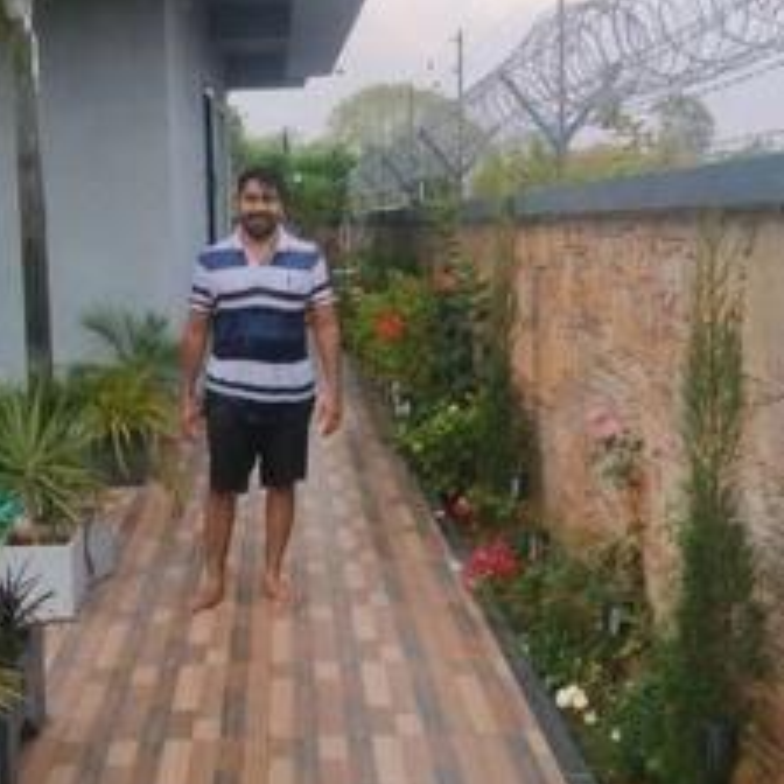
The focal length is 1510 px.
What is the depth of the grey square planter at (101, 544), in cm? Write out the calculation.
Endpoints: (101, 514), (101, 581)
Real size ~ 27.8 cm
Size in pixels = 581 - 514 = 67 px
Depth = focal length * real size / size in pixels = 1510 * 27.8 / 67 = 626.5 cm
